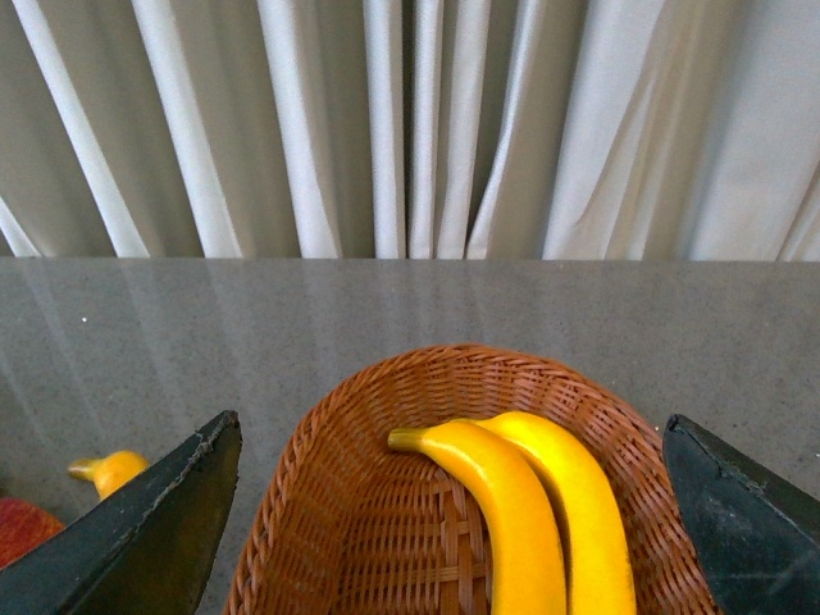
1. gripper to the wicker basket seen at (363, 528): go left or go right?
Relative to the gripper, the wicker basket seen at (363, 528) is on the left.
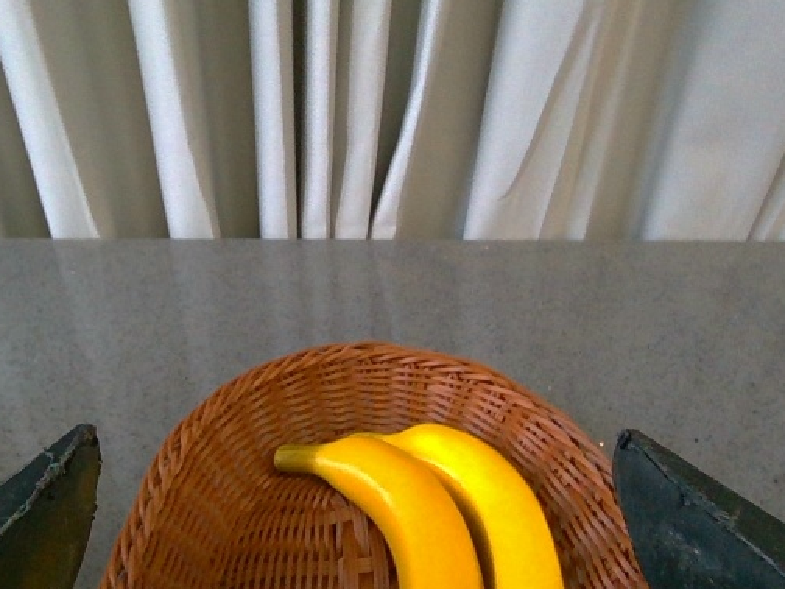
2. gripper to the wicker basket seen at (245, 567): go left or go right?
Relative to the gripper, the wicker basket seen at (245, 567) is on the left.
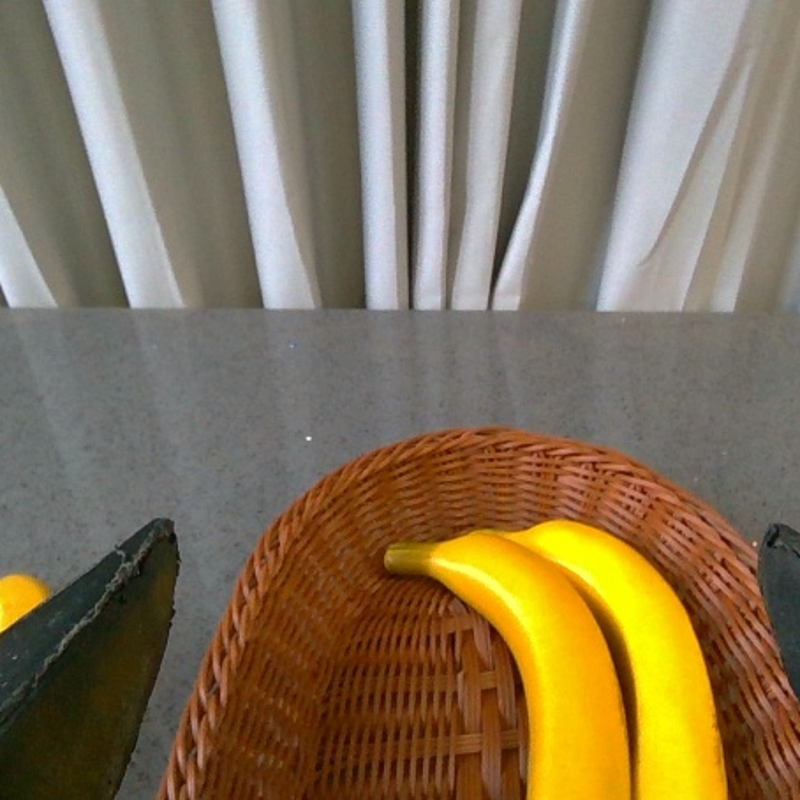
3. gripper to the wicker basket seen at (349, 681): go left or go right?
Relative to the gripper, the wicker basket seen at (349, 681) is on the left.
